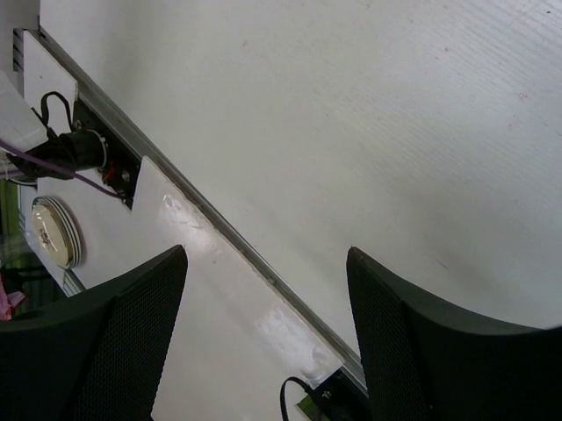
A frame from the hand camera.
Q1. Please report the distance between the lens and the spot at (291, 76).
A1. 34.6 cm

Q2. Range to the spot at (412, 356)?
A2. 7.5 cm

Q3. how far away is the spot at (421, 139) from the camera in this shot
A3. 29.1 cm

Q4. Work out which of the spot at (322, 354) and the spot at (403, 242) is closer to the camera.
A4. the spot at (403, 242)

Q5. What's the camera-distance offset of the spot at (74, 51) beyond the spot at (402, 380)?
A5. 49.1 cm

